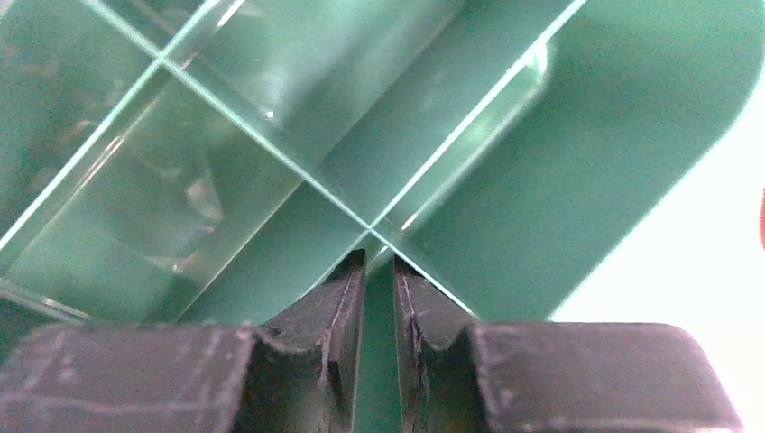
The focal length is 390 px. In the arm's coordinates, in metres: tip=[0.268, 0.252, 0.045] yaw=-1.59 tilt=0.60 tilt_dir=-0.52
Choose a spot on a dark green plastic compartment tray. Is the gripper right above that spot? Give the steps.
Dark green plastic compartment tray: at (211, 164)
Going straight down, the gripper lands at: (352, 225)
Offset right in the picture ≈ -0.057 m
Offset up in the picture ≈ 0.034 m
Picture right, in the arm's axes = (cos(yaw), sin(yaw)) = (cos(-1.59), sin(-1.59)) = (-0.019, -1.000)
Picture up, in the arm's axes = (-sin(yaw), cos(yaw)) = (1.000, -0.019)
Move = offset right · picture right + offset up · picture up = -0.057 · (-0.019, -1.000) + 0.034 · (1.000, -0.019) = (0.035, 0.056) m
Target = tip + move = (0.268, 0.252) + (0.035, 0.056) = (0.303, 0.308) m
Length of the move = √(0.035² + 0.056²) = 0.066 m
Lined up (within 0.02 m)? 0.066 ≥ 0.02, so no
